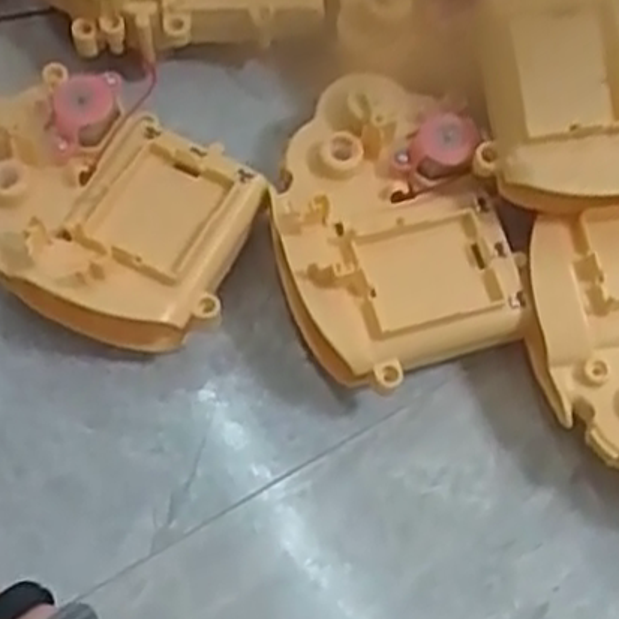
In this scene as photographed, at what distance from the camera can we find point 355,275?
30.4 cm

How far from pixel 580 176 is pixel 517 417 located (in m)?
0.077

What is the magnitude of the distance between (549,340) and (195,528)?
120mm

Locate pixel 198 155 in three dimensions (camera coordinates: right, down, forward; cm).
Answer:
(-3.5, -4.8, 33.1)

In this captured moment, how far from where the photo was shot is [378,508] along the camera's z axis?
12.27 inches

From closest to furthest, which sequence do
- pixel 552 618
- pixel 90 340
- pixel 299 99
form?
pixel 552 618 → pixel 90 340 → pixel 299 99

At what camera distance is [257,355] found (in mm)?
335

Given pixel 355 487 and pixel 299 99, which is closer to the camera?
pixel 355 487

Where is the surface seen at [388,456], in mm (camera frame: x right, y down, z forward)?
(25, 46, 319)

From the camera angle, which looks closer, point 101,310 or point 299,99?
point 101,310

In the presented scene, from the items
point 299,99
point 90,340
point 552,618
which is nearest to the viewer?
point 552,618

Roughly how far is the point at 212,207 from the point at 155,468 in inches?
3.22

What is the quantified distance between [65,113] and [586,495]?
0.200m

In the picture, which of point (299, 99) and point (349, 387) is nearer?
point (349, 387)

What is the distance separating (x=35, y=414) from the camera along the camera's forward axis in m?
0.326

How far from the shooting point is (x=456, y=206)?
1.063ft

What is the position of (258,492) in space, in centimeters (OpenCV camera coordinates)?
(-1.6, 5.6, 31.4)

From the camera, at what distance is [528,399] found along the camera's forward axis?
0.324 m

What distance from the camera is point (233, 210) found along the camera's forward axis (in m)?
0.324

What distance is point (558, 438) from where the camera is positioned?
1.052 ft

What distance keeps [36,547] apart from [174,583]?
43 millimetres

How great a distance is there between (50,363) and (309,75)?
0.134 m

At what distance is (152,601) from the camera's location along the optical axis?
29.7 cm
